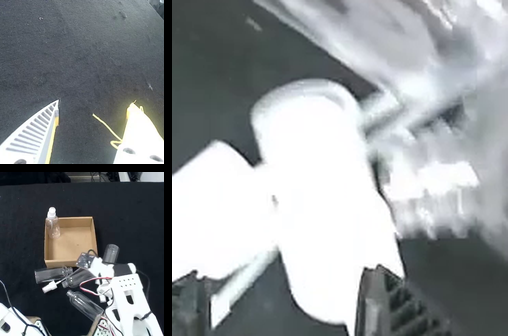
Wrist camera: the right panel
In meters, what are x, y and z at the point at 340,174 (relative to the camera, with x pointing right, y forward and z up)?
(0.000, 0.148, -0.001)

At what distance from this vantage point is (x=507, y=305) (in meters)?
0.174

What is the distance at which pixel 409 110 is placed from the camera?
15.2 centimetres

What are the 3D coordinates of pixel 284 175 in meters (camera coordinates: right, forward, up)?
(-0.012, 0.148, -0.002)

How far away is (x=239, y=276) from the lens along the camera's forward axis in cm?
16.3

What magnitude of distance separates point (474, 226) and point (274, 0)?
6.8 cm

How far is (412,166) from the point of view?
0.507ft

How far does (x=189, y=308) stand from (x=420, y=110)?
6.6 centimetres

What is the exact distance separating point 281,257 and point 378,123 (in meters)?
0.039

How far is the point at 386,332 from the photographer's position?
113mm

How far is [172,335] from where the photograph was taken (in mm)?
110

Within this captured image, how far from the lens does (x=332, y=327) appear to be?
17.0cm

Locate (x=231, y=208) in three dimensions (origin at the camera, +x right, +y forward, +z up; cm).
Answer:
(-2.4, 15.1, -0.9)

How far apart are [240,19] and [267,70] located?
1.2cm

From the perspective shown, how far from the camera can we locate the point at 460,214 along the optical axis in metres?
0.157

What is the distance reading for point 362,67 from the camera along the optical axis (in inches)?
5.68
